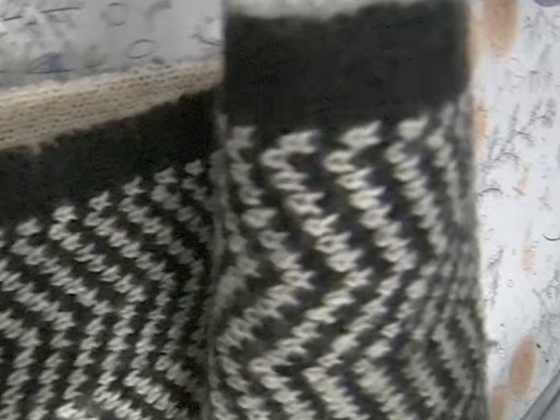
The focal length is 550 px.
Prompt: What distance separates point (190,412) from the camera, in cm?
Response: 15.3 centimetres

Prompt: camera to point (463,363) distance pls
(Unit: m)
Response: 0.143 metres

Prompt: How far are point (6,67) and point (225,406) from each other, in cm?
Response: 9.5 centimetres

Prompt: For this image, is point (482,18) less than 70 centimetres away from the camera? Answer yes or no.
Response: Yes

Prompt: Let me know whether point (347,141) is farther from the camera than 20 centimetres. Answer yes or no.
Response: No

